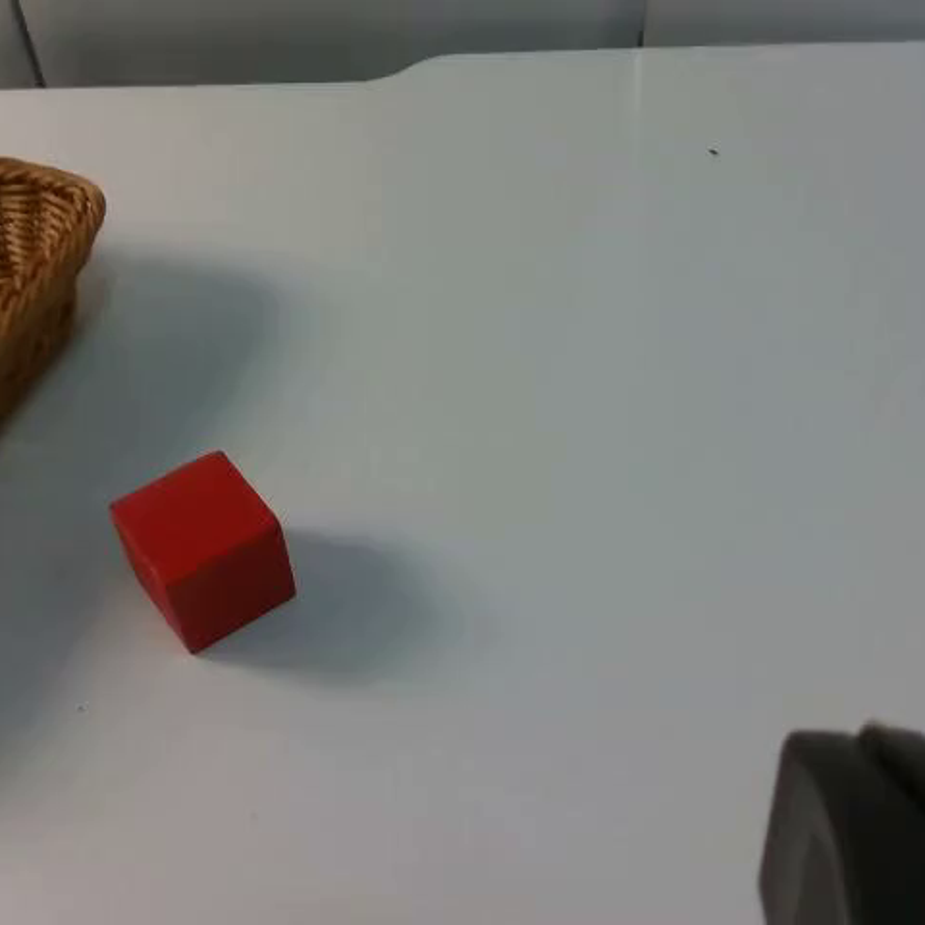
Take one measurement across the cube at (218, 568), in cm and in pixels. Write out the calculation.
True size ≈ 6.8 cm
Opposite edges: (164, 476), (250, 622)
Size in pixels = sqrt((250 - 164)^2 + (622 - 476)^2) = 169 px
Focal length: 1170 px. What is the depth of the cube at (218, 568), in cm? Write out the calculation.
Distance = focal length * true size / size in pixels = 1170 * 6.8 / 169 = 47.1 cm
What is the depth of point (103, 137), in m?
0.720
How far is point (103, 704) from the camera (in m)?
0.456
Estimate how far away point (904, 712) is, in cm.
43.5
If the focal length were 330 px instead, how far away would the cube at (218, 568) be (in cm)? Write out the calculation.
Distance = focal length * true size / size in pixels = 330 * 6.8 / 169 = 13.3 cm
